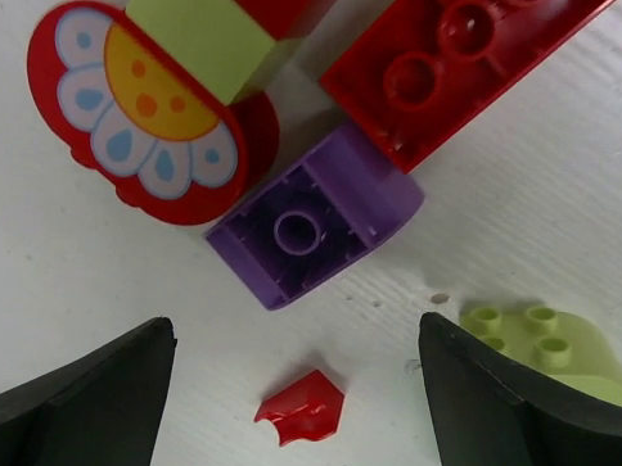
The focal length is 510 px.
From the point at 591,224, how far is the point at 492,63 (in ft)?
0.197

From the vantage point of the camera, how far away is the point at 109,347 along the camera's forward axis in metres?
0.115

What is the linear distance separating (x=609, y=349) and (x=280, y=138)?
116 millimetres

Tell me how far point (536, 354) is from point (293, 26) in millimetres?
105

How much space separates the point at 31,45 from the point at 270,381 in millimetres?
133

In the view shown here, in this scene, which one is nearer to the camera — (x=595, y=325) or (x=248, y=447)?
(x=595, y=325)

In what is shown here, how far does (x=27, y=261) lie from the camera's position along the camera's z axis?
0.193 m

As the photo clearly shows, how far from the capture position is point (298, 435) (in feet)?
0.598

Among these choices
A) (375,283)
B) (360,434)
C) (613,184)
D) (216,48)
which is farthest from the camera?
(360,434)

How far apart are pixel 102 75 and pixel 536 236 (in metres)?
0.125

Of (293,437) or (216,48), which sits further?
(293,437)

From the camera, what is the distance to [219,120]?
4.84 inches

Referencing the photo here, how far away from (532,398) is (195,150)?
9.3 centimetres

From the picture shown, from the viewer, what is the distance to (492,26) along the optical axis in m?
0.112

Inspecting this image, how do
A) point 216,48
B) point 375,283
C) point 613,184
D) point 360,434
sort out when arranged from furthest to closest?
point 360,434 > point 375,283 > point 613,184 > point 216,48

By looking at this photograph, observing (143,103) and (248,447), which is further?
(248,447)

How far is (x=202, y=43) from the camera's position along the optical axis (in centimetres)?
11.7

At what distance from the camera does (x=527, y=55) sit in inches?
4.42

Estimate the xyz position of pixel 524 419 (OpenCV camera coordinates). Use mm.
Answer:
(32, 28, 75)

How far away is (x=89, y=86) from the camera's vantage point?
127 millimetres

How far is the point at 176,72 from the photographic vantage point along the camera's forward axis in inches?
4.75

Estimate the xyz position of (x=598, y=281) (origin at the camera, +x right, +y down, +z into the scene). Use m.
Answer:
(0.086, 0.015, 0.149)

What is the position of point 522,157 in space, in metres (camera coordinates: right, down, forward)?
(0.058, -0.021, 0.141)
